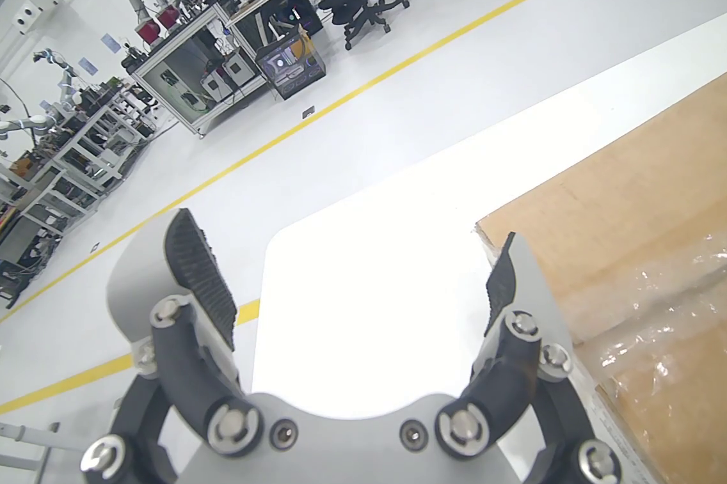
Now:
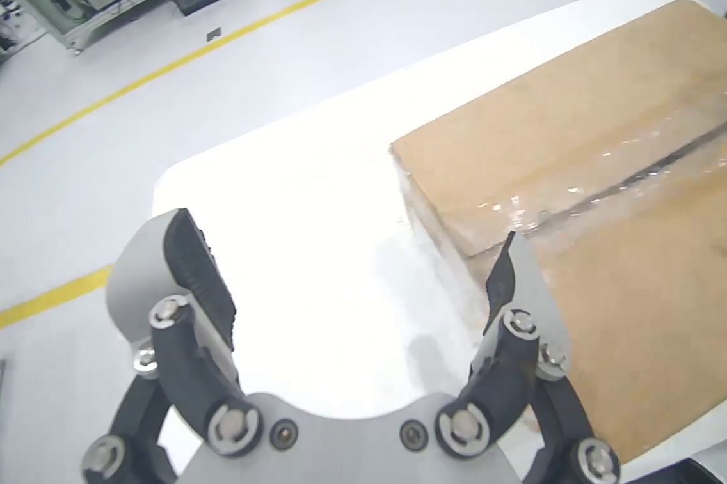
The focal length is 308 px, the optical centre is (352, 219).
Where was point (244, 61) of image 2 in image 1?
[333, 132]
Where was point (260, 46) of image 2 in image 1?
[347, 118]
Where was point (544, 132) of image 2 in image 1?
[644, 203]
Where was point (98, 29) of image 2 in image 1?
[218, 117]
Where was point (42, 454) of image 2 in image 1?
out of view
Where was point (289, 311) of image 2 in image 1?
[381, 377]
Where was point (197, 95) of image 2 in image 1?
[294, 164]
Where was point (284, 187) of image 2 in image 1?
[374, 252]
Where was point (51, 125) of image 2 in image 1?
[180, 195]
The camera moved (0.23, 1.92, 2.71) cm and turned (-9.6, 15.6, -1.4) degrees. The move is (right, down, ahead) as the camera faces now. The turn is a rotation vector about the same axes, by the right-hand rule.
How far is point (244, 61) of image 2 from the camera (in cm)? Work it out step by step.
Same point in image 1: (333, 132)
Lens distortion: small
Corrected for the turn = (333, 132) rotated by (9.6, -15.6, 1.4) degrees = (244, 64)
Shift in y = 64 − 61 = 3 px, too small to triangulate
Depth ≈ 176.7 cm
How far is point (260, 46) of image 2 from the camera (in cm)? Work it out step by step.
Same point in image 1: (347, 118)
Lens distortion: small
Corrected for the turn = (347, 118) rotated by (9.6, -15.6, 1.4) degrees = (260, 49)
Shift in y = 49 − 46 = 3 px, too small to triangulate
Depth ≈ 179.6 cm
